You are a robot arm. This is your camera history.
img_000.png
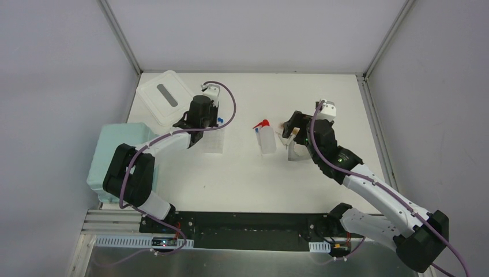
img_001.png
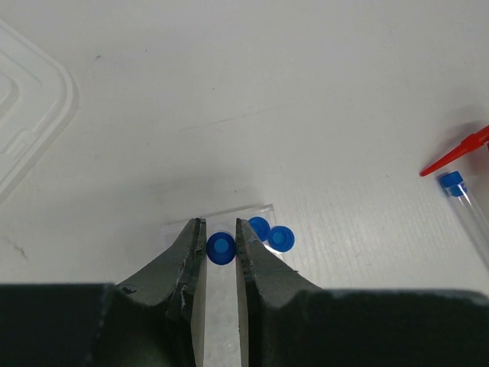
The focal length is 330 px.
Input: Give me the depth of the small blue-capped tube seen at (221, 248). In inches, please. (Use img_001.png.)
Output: That's 5.3 inches.
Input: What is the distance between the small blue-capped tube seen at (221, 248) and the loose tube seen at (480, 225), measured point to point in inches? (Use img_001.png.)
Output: The distance is about 8.7 inches.
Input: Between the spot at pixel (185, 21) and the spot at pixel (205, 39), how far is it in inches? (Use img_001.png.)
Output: About 1.0 inches, straight-line.
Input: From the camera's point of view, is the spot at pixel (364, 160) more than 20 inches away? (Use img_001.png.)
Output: No
